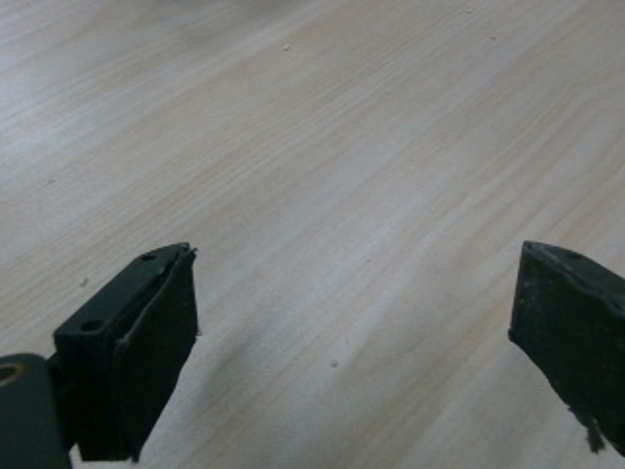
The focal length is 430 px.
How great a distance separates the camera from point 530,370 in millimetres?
115

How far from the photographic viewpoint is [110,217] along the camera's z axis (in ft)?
0.481

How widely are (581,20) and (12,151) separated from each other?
0.246 metres

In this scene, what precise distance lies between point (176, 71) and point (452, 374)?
161 mm

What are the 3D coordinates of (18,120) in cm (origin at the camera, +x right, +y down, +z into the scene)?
(-11.8, -4.6, 17.2)

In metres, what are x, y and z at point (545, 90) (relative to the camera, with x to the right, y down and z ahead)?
(0.094, -0.058, 0.167)

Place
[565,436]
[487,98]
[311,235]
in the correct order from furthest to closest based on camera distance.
[487,98] > [311,235] > [565,436]

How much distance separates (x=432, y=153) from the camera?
0.507ft

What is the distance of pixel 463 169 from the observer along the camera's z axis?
150 millimetres

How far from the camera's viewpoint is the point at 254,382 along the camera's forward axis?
0.116 metres

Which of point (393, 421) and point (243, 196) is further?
point (243, 196)

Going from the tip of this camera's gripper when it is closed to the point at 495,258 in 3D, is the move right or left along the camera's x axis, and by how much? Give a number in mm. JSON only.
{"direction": "right", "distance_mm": 45}

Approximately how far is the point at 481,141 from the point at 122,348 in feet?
0.458

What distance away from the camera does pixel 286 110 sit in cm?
16.9

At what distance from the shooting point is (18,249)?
0.141 meters

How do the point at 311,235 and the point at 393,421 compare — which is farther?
the point at 311,235

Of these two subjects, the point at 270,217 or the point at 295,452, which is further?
the point at 270,217

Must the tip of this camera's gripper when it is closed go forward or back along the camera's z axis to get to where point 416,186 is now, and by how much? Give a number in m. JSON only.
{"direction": "forward", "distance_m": 0.034}

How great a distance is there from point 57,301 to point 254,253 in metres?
0.062

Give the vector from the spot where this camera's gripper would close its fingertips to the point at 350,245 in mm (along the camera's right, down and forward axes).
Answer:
(0, -4, 24)

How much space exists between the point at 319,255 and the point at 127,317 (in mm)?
74

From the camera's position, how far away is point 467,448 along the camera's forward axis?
0.105 metres

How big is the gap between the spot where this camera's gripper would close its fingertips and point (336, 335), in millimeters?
24

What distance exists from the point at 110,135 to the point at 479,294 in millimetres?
146

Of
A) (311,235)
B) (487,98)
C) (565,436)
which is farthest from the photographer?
(487,98)

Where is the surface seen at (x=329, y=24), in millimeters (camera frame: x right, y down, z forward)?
(8, -98, 196)

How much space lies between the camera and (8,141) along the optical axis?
0.546 feet
